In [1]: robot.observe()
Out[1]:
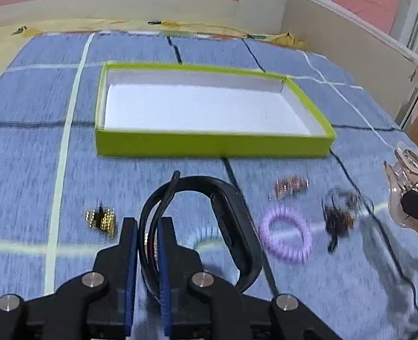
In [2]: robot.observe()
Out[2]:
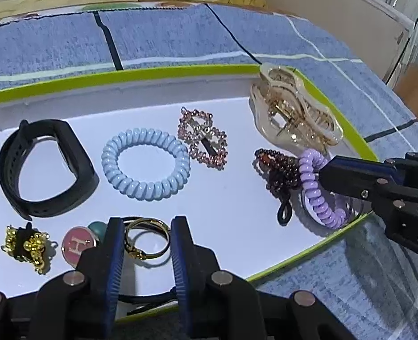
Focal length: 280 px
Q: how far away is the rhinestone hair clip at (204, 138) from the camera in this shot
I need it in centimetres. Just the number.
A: 19.0
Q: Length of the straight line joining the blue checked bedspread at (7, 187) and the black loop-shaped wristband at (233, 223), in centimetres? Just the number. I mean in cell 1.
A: 19.8
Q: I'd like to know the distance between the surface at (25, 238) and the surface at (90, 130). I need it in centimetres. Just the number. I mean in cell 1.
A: 14.0
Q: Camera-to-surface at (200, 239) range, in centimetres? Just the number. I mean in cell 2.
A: 14.7
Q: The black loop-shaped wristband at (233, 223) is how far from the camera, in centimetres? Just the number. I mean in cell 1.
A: 12.6
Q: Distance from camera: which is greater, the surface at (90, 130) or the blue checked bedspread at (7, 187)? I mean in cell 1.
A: surface at (90, 130)
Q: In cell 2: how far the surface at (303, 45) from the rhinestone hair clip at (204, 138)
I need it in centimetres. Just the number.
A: 30.7
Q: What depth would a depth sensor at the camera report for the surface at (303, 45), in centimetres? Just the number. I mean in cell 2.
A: 38.7
